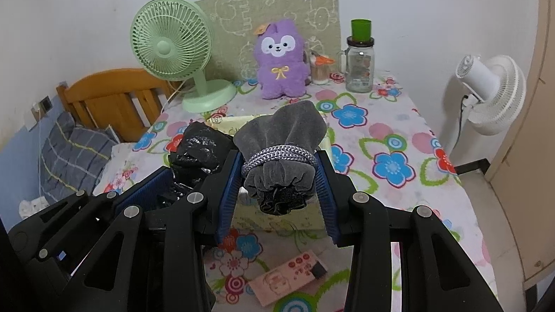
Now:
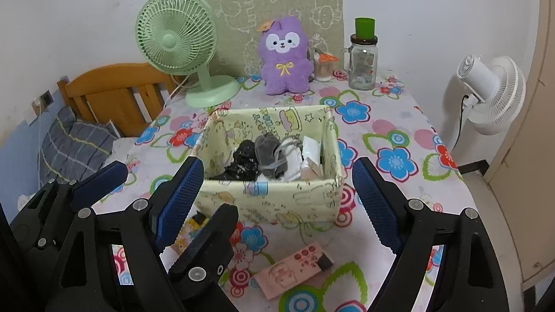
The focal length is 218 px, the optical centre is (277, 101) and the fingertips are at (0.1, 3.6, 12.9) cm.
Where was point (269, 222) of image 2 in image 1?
[263, 229]
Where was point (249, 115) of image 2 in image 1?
[243, 122]
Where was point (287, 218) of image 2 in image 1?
[281, 226]
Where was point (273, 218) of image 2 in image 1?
[268, 226]
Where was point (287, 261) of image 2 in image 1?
[282, 269]
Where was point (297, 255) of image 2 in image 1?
[291, 263]
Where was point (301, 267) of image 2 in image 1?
[295, 275]
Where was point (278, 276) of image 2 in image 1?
[273, 283]
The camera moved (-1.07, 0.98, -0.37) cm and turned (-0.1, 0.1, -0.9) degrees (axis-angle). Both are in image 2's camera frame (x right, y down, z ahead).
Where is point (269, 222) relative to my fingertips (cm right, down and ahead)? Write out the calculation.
Same point in image 1: (263, 229)
Lens distortion: too large to triangulate
Depth ≈ 26.5 cm
Right of the camera ≈ -1.2 cm
Down from the camera ≈ 16.5 cm
Offset = (right, down, depth) - fingertips = (-1.2, 16.5, 26.5) - (0.1, 3.6, 12.9) = (-1.3, 12.9, 13.6) cm
Between the fingers? no
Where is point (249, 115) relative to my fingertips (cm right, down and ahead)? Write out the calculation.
Same point in image 1: (243, 122)
Lens distortion: small
With the camera's turn undone = (243, 122) rotated by (0.1, -0.1, 0.9) degrees = (242, 121)
Shift in x = 242 - 249 = -7 px, too small to triangulate
Depth ≈ 35.3 cm
Right of the camera = (x - centre x) · depth / focal length = (249 - 277) · 35.3 / 218 = -4.5 cm
Down from the camera = (y - centre y) · depth / focal length = (115 - 101) · 35.3 / 218 = 2.3 cm
Offset = (right, down, depth) - fingertips = (-4.5, 2.3, 35.3) - (0.1, 3.6, 12.9) = (-4.6, -1.3, 22.4) cm
Between the fingers? no
